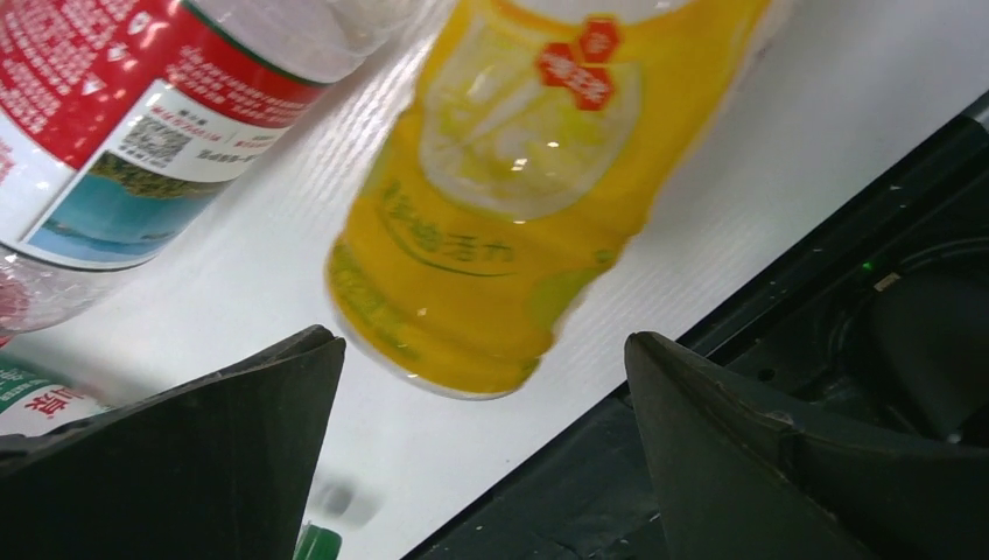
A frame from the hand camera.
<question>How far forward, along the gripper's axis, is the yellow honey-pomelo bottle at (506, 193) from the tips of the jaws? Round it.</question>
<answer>0.03 m</answer>
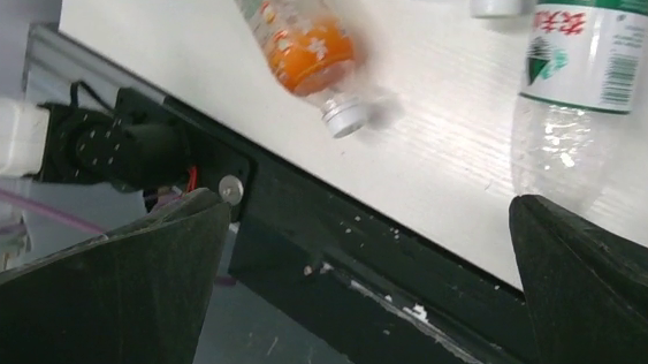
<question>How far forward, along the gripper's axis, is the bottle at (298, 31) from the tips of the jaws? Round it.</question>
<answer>0.20 m</answer>
